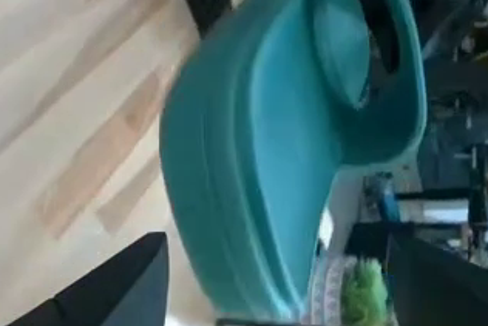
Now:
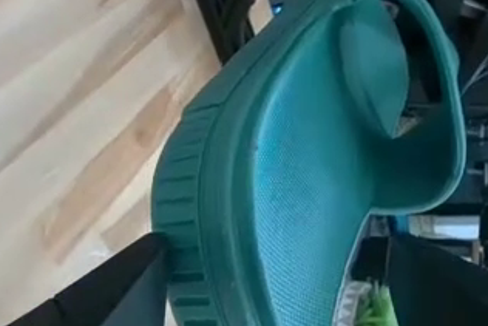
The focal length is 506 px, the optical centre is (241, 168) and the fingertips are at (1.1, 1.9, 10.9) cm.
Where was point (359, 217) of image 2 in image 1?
[330, 174]
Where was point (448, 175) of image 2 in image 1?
[411, 133]
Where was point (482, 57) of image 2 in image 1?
[435, 30]
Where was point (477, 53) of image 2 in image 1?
[431, 26]
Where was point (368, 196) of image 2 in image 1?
[338, 156]
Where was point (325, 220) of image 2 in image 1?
[302, 180]
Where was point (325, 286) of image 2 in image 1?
[302, 241]
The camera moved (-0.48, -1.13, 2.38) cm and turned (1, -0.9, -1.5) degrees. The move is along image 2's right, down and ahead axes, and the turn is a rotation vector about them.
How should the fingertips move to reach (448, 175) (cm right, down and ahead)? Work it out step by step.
In image 1: (411, 133)
Lens distortion: small
With the camera's turn undone = (411, 133) rotated by (-1, 0.9, 1.5) degrees = (420, 146)
Parallax in y = 146 - 175 = -29 px
Pixels from centre = 146 - 168 = -22 px
Depth = (focal length * move down - pixels from centre * move ahead) / parallax = (506 * (-1.13) - (-22) * 2.38) / (-29) = (-571.78 - (-52.36)) / (-29) = -519.42 / (-29) = 17.9 cm
Right of the camera = (x - centre x) * depth / focal length = (448 - 241) * 17.9 / 506 = 7.3 cm
Down from the camera = (y - centre y) * depth / focal length = (175 - 168) * 17.9 / 506 = 0.2 cm
From the fingertips = (right, down, depth) - fingertips = (7.3, 0.2, 17.9) - (1.1, 1.9, 10.9) = (6.2, -1.7, 7.0) cm
Between the fingers? no
